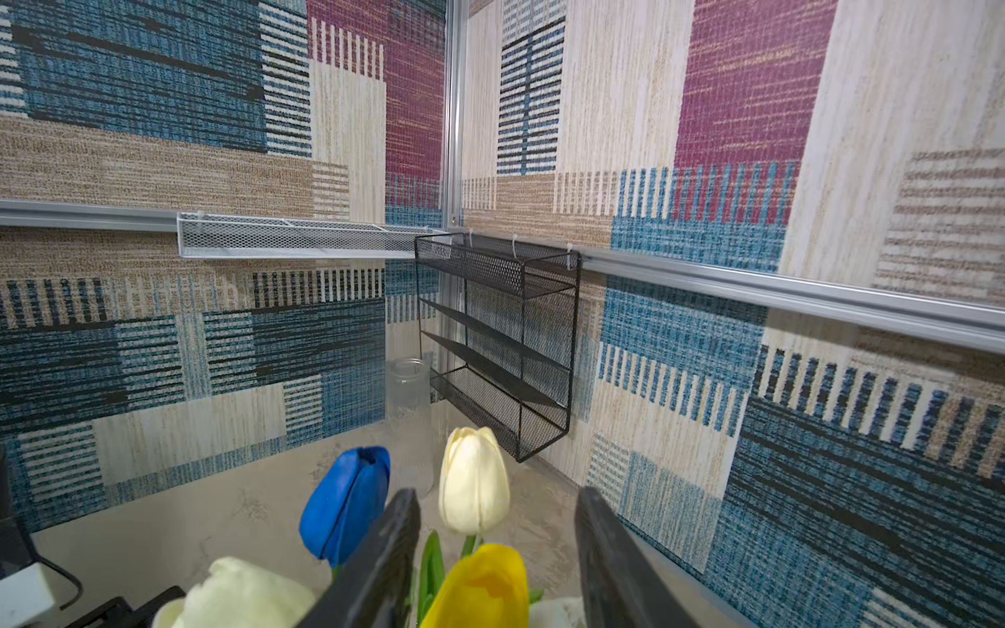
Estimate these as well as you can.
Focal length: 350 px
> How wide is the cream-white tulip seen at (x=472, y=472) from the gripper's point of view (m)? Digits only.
0.032
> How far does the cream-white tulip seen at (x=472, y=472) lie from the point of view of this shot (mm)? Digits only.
165
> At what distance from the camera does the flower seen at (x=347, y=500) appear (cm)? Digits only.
14.4
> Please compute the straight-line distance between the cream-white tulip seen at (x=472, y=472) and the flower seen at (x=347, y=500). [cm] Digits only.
5.4
